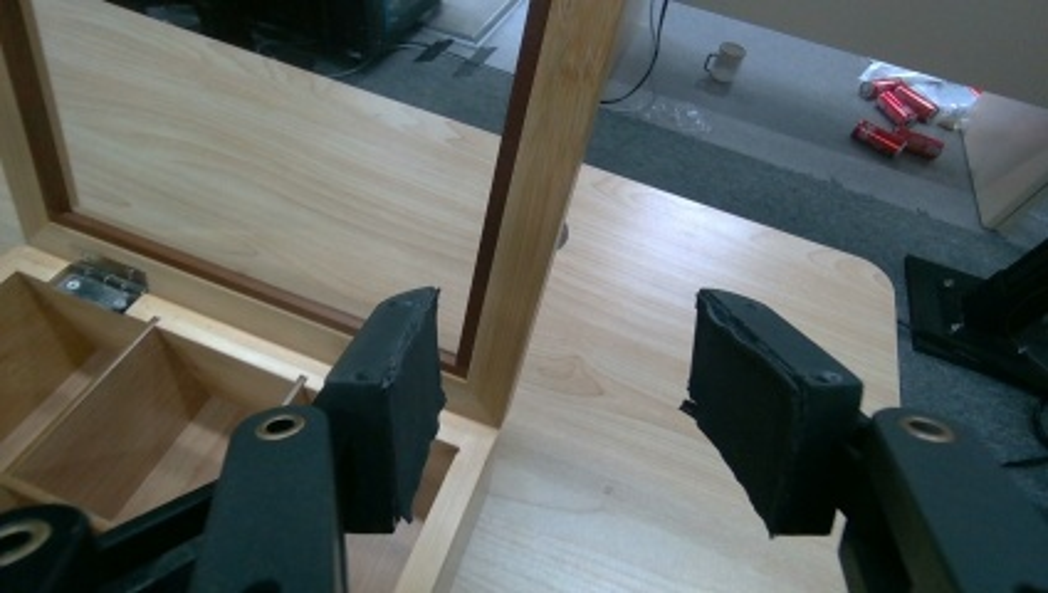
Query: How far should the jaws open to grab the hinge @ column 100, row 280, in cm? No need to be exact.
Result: 2 centimeters
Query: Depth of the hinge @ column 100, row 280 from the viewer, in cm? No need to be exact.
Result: 23 centimeters
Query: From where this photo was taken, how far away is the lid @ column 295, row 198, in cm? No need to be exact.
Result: 37 centimeters
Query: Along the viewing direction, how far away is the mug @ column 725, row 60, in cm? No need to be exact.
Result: 174 centimeters
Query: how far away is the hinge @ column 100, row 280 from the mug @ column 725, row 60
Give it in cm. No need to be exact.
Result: 189 centimeters
